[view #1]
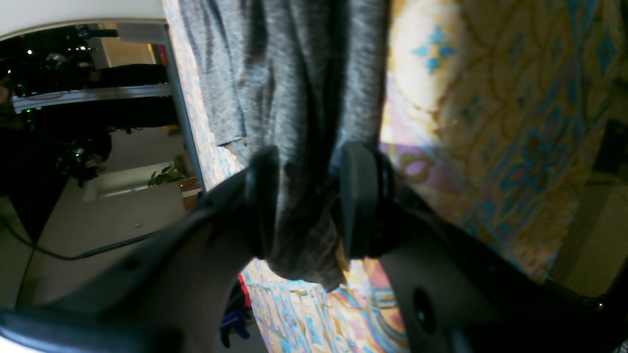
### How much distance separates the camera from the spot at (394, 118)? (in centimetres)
9.3 cm

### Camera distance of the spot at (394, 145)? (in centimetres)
9.5 cm

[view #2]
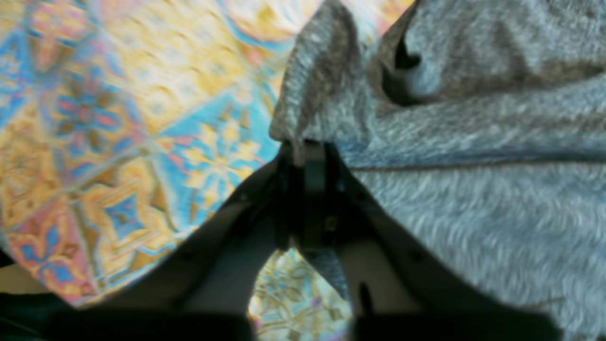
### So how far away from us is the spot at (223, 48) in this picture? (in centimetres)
18.0 cm

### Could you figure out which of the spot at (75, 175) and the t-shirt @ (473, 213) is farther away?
the spot at (75, 175)

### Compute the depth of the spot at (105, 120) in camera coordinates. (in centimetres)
19.7 cm

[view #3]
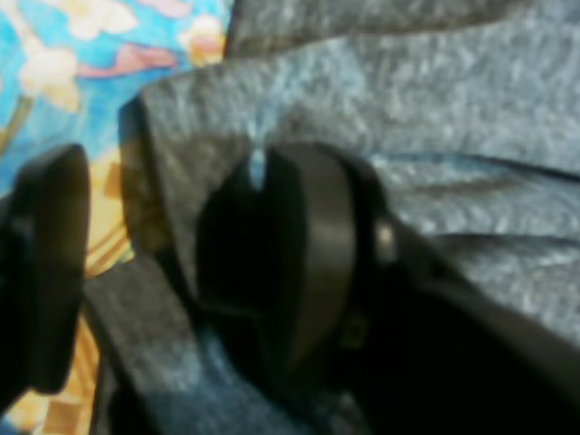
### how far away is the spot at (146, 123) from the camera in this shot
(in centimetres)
14.4 cm

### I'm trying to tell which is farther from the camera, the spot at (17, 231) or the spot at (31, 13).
the spot at (31, 13)

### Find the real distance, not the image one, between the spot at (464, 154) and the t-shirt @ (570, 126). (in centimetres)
3.2 cm

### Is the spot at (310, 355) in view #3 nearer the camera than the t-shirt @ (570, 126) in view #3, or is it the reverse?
the spot at (310, 355) in view #3

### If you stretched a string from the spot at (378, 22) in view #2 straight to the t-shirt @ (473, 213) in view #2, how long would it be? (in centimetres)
12.7 cm

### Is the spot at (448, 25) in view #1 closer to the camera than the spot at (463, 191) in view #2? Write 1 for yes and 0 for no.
1

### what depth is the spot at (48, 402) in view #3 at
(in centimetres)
13.3 cm

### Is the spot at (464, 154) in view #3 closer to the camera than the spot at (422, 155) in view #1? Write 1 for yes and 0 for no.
0

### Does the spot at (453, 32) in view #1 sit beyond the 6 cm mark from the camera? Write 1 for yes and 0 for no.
1

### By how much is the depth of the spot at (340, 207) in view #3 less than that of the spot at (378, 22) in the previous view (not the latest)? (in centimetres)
6.5 cm

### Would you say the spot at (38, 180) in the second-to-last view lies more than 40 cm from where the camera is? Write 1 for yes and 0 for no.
0

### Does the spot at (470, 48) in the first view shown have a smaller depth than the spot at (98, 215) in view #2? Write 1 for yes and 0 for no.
1

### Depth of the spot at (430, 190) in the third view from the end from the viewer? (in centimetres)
9.8 cm

